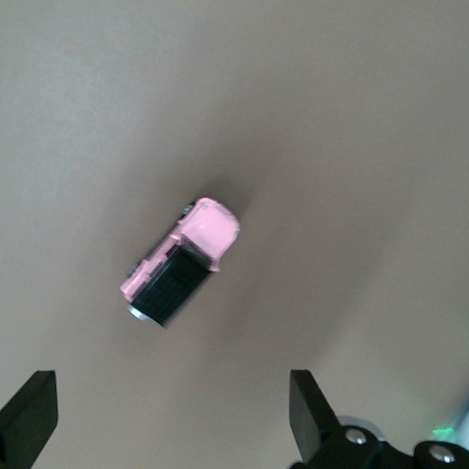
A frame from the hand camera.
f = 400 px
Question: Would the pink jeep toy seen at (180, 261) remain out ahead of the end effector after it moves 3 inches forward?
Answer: yes

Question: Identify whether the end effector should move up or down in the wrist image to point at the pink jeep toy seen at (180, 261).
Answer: up

